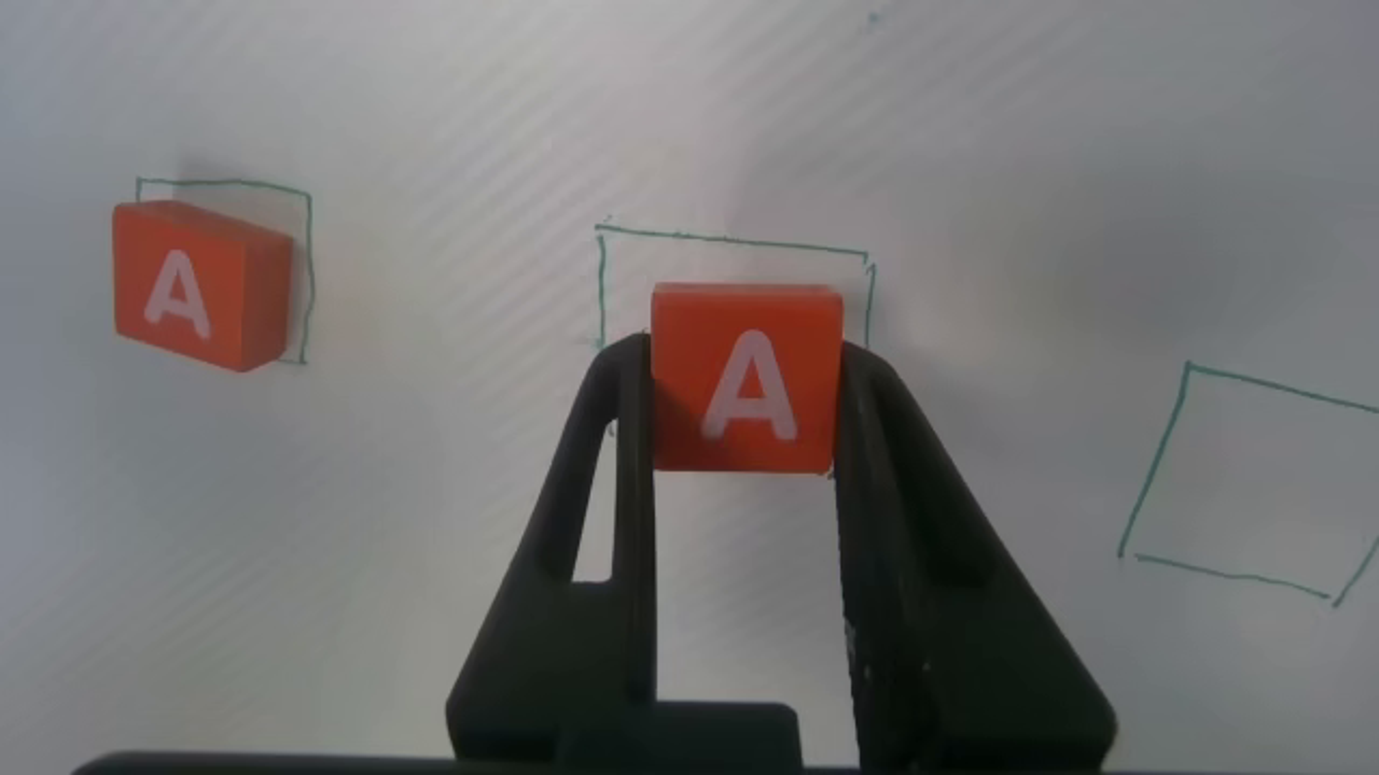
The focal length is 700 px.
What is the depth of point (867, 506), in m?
0.09
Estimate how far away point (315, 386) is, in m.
0.17
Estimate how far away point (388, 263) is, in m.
0.15
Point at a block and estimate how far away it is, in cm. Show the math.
Location: (744, 336)
Edge pixels: (744, 471), (747, 286)
Span in the image = √((747 - 744)² + (471 - 286)²) = 185 px
Actual span ≈ 3.0 cm
Depth = focal length × actual span / span in the image = 700 × 3.0 / 185 = 11.4 cm
